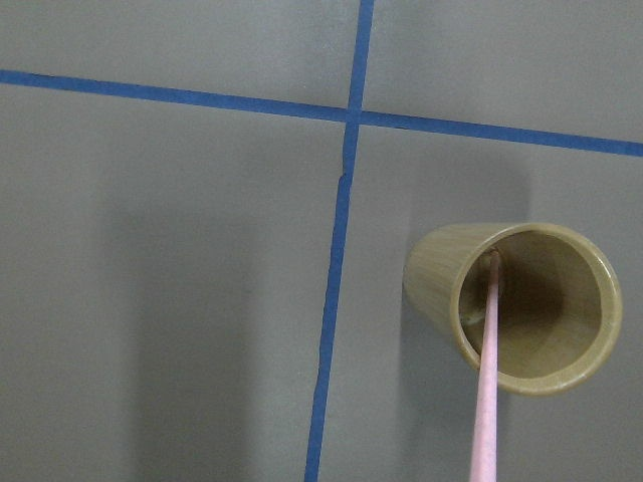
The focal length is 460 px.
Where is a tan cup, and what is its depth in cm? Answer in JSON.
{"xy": [561, 306], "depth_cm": 26.3}
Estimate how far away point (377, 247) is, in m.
0.346
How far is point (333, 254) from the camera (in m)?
0.345
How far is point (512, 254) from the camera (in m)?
0.315
